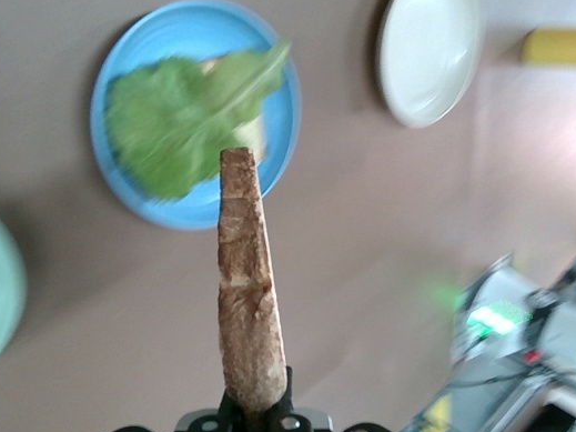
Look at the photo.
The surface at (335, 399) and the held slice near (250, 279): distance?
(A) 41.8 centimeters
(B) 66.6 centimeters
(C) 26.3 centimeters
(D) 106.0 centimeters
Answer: (B)
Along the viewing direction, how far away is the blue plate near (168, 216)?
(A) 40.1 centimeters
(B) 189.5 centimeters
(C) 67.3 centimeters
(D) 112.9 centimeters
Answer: (A)
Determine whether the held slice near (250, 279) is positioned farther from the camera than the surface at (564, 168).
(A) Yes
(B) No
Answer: (B)
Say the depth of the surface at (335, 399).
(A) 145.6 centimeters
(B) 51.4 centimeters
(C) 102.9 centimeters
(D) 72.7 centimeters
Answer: (D)
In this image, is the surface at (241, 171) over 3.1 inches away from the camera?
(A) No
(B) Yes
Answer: (B)
